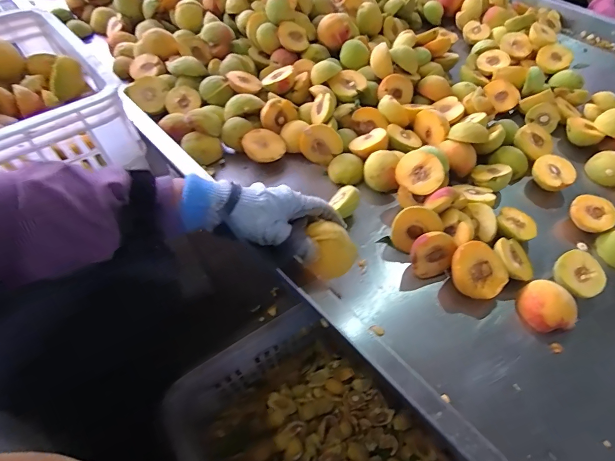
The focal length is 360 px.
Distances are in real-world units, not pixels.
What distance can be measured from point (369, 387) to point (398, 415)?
70 millimetres

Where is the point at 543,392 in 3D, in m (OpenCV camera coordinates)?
(0.267, 0.184, 0.381)

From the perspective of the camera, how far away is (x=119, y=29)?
852 millimetres

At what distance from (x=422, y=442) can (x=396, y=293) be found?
0.33 meters

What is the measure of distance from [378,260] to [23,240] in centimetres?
37.9

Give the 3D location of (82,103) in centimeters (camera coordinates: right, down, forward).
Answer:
(-27.0, -15.5, 46.5)

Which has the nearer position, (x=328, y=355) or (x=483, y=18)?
(x=328, y=355)

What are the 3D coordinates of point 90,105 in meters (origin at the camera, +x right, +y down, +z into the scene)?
(-0.263, -0.154, 0.470)

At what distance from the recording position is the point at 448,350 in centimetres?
42.4

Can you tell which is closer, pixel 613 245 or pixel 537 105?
pixel 613 245

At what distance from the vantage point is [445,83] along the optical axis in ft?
2.29

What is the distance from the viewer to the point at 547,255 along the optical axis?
0.51m

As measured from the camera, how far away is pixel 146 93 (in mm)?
697

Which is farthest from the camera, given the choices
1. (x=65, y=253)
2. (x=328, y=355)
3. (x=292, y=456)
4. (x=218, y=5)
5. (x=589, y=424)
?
(x=218, y=5)

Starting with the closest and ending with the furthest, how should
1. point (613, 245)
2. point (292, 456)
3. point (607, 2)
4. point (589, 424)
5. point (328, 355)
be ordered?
point (589, 424), point (613, 245), point (292, 456), point (328, 355), point (607, 2)

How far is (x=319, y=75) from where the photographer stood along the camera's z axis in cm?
67.8

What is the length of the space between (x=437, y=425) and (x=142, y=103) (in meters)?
0.70

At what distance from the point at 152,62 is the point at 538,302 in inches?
31.82

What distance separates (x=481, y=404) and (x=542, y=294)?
16.0cm

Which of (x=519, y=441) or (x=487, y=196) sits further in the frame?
(x=487, y=196)

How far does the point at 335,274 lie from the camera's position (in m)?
0.41

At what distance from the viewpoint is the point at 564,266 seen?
0.44 meters

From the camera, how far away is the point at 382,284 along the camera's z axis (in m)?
0.48
